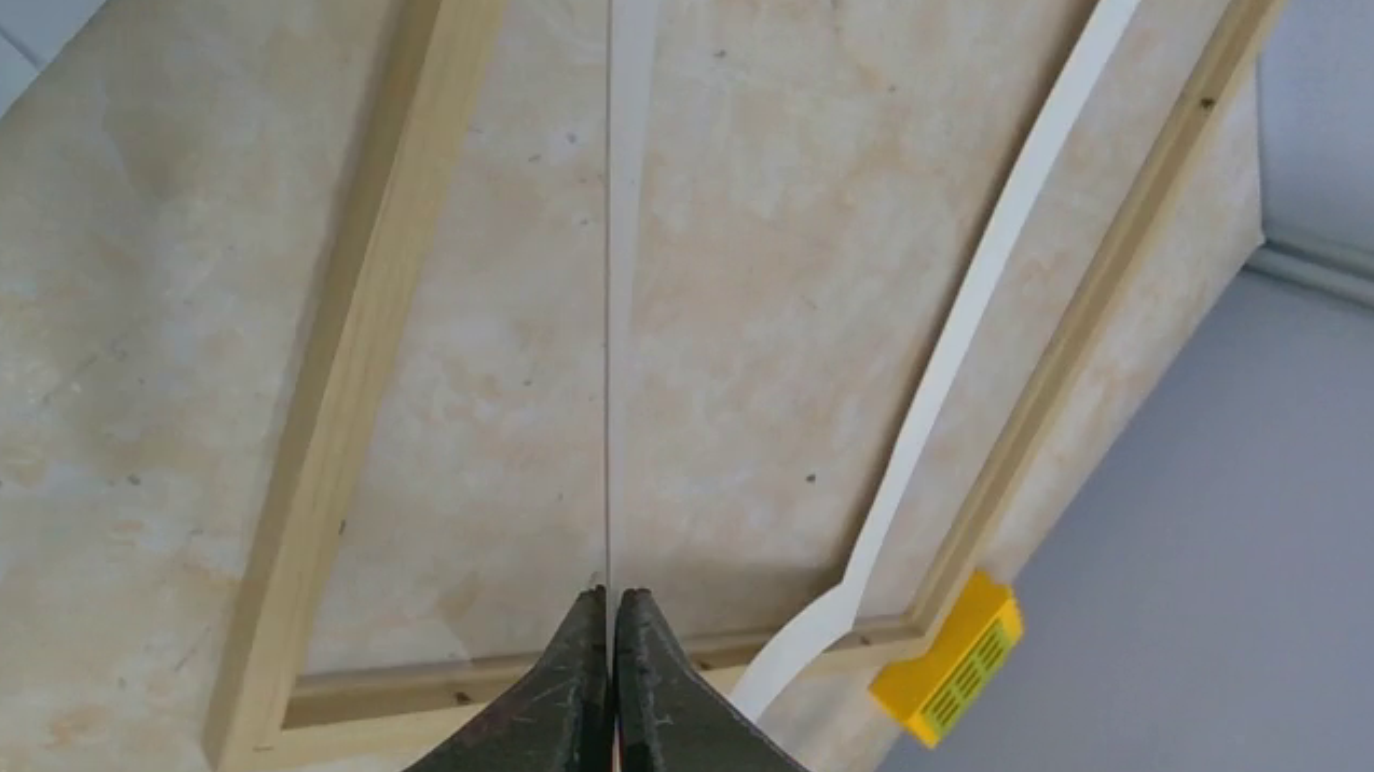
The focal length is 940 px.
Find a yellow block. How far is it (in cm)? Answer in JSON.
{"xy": [928, 686], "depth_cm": 54.2}
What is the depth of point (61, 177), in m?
0.18
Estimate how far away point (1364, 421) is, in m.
0.61
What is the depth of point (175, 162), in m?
0.19
